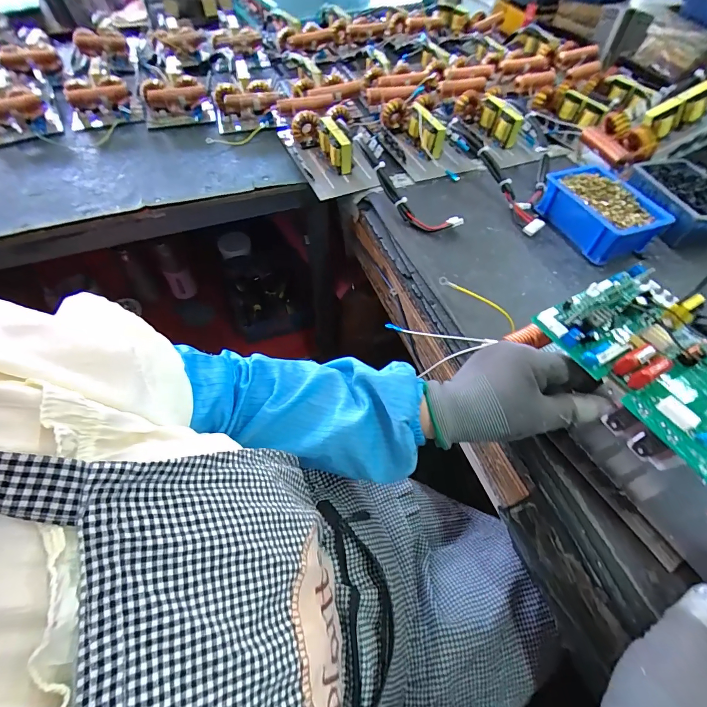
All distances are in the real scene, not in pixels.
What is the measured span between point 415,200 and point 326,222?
6.49 inches

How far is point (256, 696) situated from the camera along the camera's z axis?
163 millimetres

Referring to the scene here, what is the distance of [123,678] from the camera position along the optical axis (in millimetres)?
138

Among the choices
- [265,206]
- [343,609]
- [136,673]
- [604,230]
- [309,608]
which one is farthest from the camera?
[265,206]

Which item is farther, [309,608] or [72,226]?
[72,226]

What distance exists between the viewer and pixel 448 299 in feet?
1.49

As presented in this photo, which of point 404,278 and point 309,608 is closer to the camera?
point 309,608

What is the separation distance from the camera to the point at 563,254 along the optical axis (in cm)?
52.1

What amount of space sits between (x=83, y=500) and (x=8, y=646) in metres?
0.05

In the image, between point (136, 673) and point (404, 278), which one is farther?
point (404, 278)

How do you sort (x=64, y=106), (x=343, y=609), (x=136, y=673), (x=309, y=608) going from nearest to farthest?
(x=136, y=673) < (x=309, y=608) < (x=343, y=609) < (x=64, y=106)

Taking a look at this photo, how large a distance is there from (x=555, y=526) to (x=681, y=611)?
0.09 m

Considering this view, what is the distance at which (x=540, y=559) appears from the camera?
345mm

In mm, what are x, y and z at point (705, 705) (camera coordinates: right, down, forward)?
(193, 193, 203)

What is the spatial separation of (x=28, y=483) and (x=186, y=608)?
82 mm

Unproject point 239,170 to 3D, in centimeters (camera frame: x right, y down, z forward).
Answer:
(-18.9, -30.2, 61.1)

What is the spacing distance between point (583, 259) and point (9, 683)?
2.095 ft

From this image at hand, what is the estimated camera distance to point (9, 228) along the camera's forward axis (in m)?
0.53

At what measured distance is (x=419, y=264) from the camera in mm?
489

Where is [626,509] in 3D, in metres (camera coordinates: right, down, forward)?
(0.236, 0.135, 0.320)

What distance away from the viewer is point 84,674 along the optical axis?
0.434 feet

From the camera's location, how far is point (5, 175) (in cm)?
62.5

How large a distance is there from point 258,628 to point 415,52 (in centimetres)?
112.6
